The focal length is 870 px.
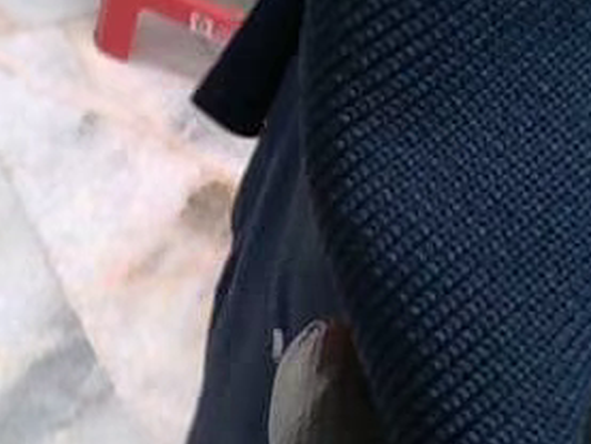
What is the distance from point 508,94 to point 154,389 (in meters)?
0.883

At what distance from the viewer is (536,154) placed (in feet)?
0.195

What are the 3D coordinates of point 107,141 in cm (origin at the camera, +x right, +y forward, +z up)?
(-22.6, 108.1, 9.6)

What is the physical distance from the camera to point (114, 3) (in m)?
1.114

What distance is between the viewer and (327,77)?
0.061 m

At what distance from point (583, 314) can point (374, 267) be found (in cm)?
1.5

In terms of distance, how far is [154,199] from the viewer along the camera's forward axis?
1.051 meters

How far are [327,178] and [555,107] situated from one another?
17mm

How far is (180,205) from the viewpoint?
3.458ft

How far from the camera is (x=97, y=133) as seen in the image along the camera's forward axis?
1.086m

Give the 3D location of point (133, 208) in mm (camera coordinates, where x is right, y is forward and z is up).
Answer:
(-188, 1035, 15)

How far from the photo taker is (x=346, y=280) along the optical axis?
0.060 m

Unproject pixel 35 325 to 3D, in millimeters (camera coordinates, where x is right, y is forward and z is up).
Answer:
(-269, 915, -109)

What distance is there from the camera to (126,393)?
0.896m

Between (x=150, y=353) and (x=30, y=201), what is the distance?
0.229 m

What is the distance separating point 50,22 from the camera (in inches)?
46.16
